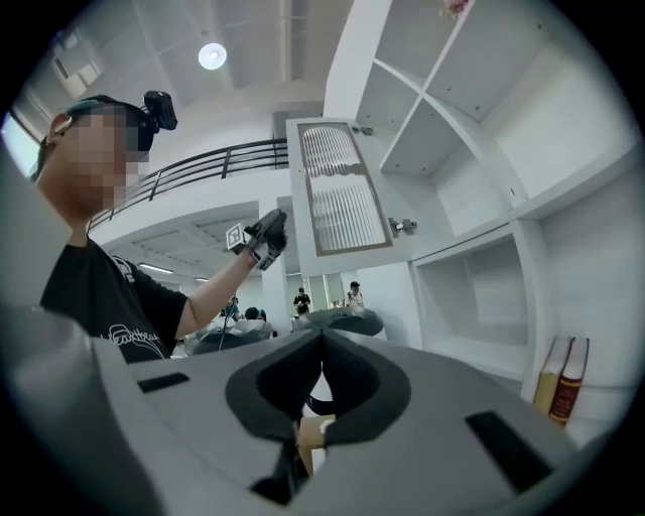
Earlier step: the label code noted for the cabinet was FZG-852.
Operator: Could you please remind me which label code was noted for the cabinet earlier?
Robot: The label code noted for the cabinet was FZG-852.
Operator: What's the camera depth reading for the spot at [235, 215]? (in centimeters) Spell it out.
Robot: two hundred thirty-one centimetres
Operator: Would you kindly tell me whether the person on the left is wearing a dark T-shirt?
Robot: Yes, the person on the left is wearing a dark T-shirt.
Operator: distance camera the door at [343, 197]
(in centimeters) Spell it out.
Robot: forty-two centimetres
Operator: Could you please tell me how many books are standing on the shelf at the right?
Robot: There are two books standing on the shelf.
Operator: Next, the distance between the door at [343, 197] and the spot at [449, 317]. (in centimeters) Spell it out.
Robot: forty-seven centimetres
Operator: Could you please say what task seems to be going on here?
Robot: Someone wearing a glove seems to be opening or closing the glass-panelled door of a white cabinet.
